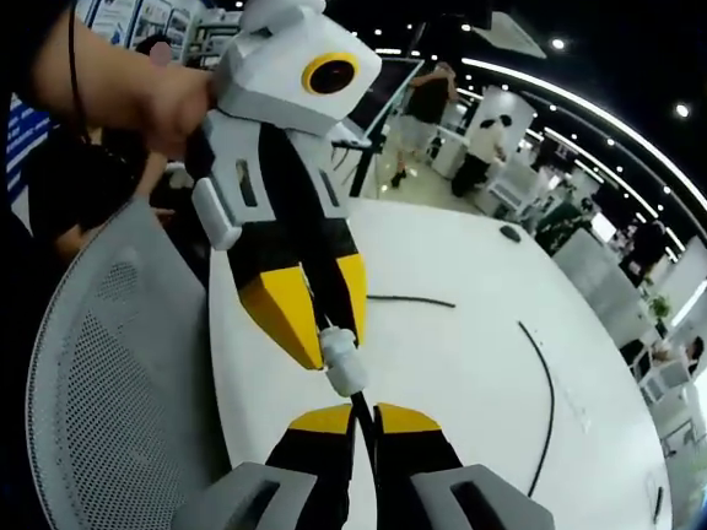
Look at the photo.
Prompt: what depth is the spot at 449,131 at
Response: About 393 cm

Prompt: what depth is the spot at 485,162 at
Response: About 310 cm

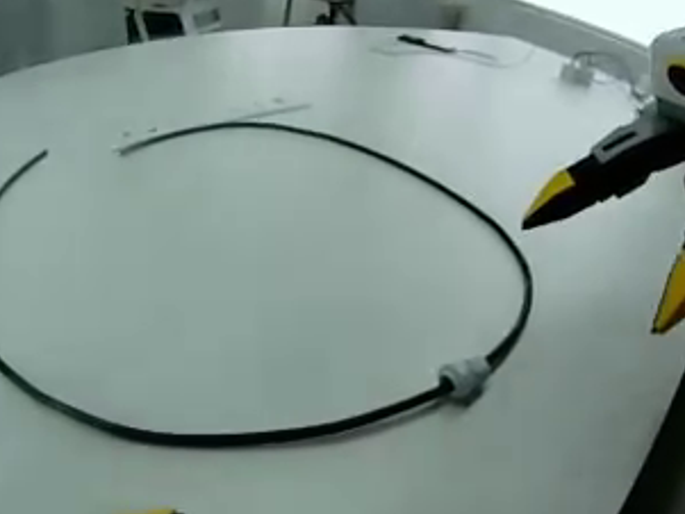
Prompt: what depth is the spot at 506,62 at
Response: About 133 cm

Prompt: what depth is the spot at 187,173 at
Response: About 47 cm

